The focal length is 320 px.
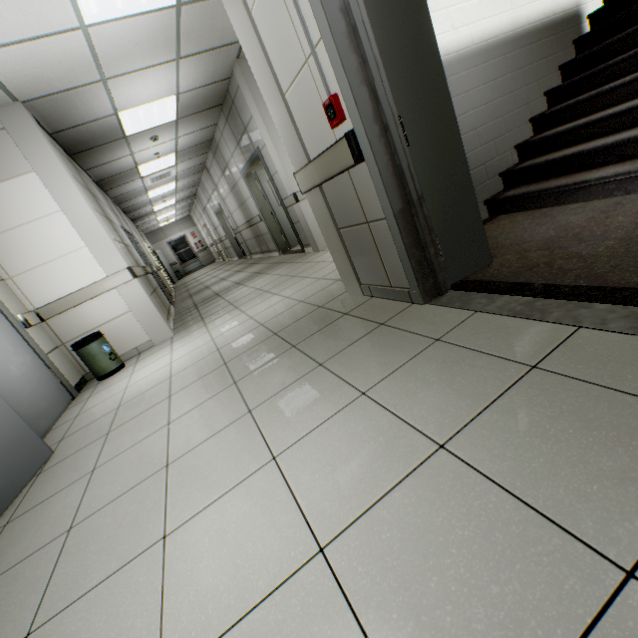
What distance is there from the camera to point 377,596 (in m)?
0.78

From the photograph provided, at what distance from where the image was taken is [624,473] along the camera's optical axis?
0.79 m

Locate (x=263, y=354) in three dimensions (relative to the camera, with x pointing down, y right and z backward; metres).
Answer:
(0.28, -0.44, -2.55)

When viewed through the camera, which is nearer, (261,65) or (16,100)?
(261,65)

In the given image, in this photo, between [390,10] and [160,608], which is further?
[390,10]

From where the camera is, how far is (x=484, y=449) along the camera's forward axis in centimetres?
101

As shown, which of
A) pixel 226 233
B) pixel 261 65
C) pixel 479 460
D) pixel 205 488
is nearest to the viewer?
pixel 479 460

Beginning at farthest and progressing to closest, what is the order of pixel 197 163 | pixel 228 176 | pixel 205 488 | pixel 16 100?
1. pixel 197 163
2. pixel 228 176
3. pixel 16 100
4. pixel 205 488

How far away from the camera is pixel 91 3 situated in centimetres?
296

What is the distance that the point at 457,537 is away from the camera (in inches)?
32.4

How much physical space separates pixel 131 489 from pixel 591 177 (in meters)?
3.71

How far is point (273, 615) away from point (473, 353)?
1203 millimetres

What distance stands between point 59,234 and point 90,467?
345 centimetres

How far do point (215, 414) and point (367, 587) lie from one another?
141cm

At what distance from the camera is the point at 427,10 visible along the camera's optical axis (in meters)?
1.75

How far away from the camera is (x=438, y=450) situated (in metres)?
1.08

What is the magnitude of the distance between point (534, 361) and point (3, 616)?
7.54 feet

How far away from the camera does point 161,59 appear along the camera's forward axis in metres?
4.21

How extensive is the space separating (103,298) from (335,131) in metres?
4.03

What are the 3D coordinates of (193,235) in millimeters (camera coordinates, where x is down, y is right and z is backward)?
(-5512, -8285, -21125)

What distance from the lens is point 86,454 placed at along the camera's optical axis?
7.50 ft

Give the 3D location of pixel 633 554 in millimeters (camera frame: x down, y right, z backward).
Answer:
(487, 649, -659)

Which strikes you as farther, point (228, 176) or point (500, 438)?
point (228, 176)
